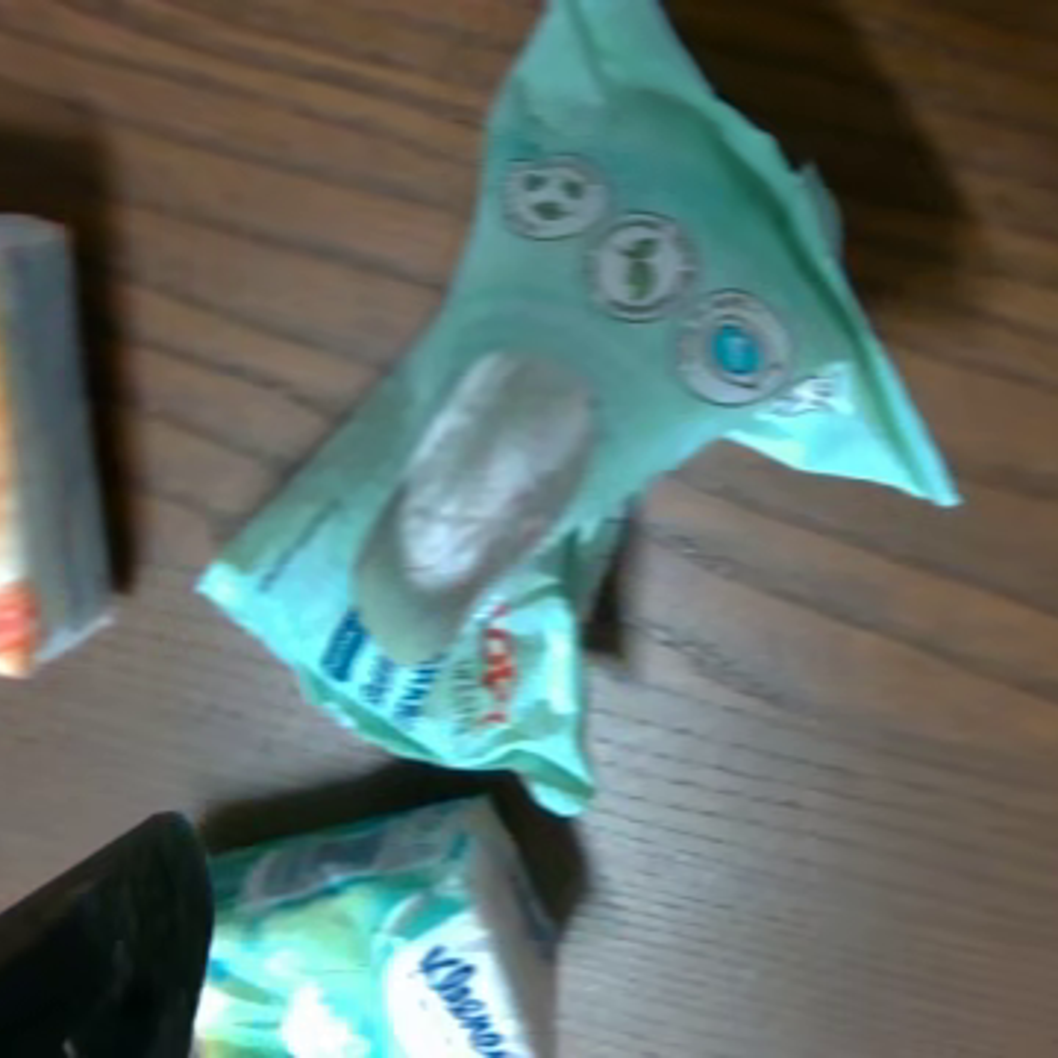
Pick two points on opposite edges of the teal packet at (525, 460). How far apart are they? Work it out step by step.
Actual size ~ 10.1 cm
Edges: (298, 669), (820, 191)
Size in pixels = sqrt((820 - 298)**2 + (669 - 191)**2) = 708 px
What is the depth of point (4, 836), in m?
0.21
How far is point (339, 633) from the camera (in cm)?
13.7
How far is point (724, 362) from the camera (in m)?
0.11
